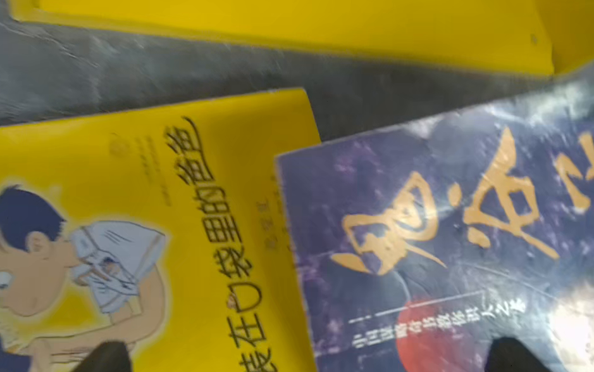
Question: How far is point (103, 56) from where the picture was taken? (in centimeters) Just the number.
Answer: 25.4

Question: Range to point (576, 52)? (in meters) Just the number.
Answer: 0.435

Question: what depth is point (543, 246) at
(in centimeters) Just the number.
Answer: 16.6

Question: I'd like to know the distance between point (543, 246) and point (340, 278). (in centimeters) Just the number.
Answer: 7.8

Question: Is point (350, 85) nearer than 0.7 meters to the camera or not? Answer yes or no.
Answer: yes

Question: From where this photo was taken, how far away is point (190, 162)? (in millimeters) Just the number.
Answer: 222

